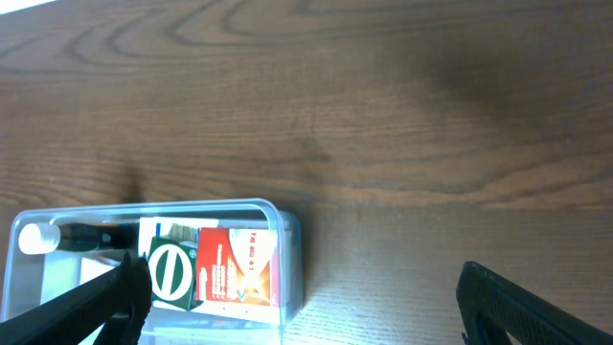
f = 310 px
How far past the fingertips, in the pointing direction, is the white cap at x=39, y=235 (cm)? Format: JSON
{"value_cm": 17.5}
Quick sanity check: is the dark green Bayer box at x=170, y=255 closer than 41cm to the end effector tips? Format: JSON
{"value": true}
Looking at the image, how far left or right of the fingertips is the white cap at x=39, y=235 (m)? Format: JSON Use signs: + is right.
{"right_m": -0.260}
